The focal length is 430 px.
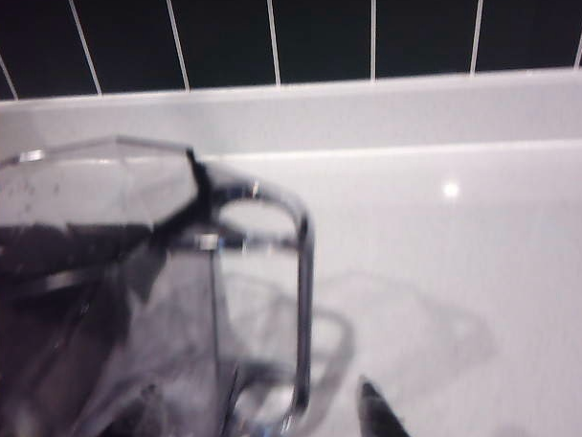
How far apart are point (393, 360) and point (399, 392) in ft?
0.051

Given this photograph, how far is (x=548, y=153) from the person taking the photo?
1.130 ft

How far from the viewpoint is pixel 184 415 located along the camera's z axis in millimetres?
172

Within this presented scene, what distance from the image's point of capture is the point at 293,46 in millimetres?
346

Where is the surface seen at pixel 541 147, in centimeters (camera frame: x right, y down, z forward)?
(20.5, -5.8, 35.4)

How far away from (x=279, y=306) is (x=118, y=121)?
0.250 meters

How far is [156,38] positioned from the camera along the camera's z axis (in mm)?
353

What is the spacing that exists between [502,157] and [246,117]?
21.0 centimetres

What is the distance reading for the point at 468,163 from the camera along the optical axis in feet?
1.122

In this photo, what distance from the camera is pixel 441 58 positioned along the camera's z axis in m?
0.340

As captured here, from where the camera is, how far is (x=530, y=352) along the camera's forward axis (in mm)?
183

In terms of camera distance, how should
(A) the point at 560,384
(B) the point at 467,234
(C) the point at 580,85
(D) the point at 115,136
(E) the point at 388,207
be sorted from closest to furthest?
(A) the point at 560,384, (B) the point at 467,234, (E) the point at 388,207, (C) the point at 580,85, (D) the point at 115,136

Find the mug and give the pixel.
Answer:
(134,300)

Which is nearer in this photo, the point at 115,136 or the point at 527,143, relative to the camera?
the point at 527,143

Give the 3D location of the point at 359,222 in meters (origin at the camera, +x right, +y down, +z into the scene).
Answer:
(0.045, 0.003, 0.282)

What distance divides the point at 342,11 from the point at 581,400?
28.9 centimetres

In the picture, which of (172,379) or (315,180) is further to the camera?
(315,180)

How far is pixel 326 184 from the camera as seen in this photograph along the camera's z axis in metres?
0.332
